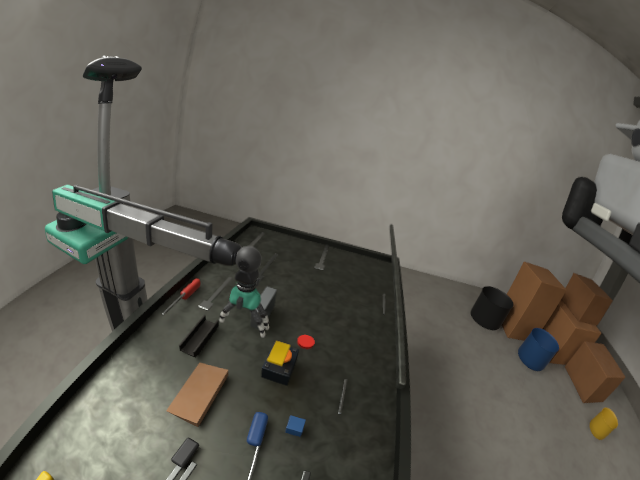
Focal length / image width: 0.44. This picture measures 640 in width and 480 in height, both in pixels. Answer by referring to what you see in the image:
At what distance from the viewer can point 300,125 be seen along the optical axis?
3.328m

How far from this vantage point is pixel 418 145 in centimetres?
313.9

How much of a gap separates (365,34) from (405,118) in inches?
45.92

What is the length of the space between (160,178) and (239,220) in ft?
4.508

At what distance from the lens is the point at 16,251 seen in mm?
1504

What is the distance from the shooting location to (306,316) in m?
1.269

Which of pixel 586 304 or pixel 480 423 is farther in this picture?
pixel 586 304

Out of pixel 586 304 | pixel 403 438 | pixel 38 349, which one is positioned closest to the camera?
pixel 403 438

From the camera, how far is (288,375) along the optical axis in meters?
0.880

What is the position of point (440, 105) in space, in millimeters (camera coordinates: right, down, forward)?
(1444, -1612, 2885)

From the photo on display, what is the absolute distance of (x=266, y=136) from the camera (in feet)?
11.363

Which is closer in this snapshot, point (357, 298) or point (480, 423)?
point (357, 298)

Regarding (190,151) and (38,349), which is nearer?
(38,349)

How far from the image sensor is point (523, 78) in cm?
246.0

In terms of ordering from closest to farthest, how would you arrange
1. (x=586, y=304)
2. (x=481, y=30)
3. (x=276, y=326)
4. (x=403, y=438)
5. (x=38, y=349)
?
(x=403, y=438)
(x=276, y=326)
(x=38, y=349)
(x=586, y=304)
(x=481, y=30)

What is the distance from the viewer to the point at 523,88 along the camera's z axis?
251.4 centimetres

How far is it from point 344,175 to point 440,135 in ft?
4.316

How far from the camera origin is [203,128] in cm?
357.1

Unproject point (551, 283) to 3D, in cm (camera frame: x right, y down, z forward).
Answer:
(256.0, 48.1, 233.8)

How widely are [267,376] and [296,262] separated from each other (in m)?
0.863

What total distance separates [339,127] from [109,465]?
11.654 ft

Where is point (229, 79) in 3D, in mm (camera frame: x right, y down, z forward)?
(-1222, -2167, 3228)

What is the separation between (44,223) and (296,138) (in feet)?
10.201
